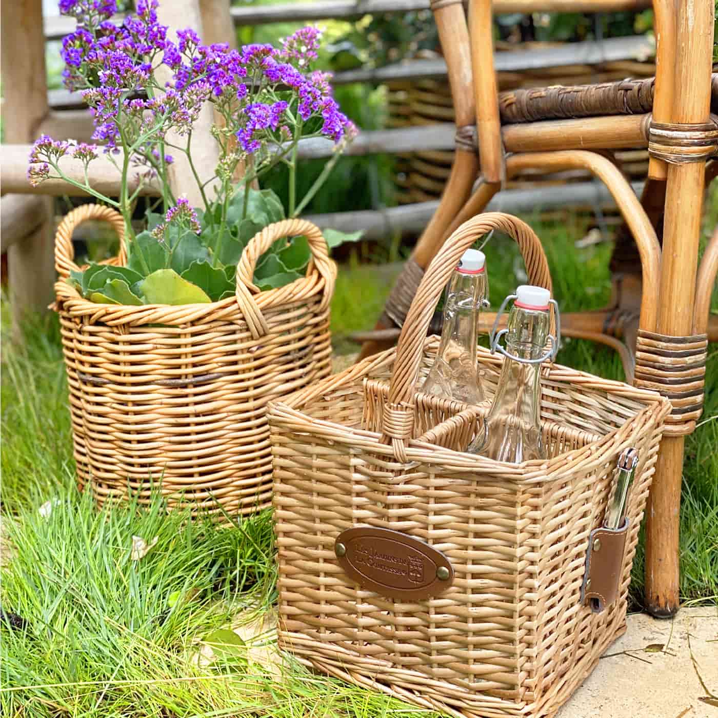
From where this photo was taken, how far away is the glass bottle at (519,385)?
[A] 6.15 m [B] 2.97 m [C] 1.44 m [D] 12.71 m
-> [C]
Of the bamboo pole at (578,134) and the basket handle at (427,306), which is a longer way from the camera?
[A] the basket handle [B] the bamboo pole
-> [B]
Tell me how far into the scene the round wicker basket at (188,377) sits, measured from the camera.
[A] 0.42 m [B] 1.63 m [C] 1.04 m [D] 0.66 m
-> [B]
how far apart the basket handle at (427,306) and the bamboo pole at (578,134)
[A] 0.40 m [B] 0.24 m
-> [A]
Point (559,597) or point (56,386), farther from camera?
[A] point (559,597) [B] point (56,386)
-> [B]
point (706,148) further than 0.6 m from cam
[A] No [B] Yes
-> [B]
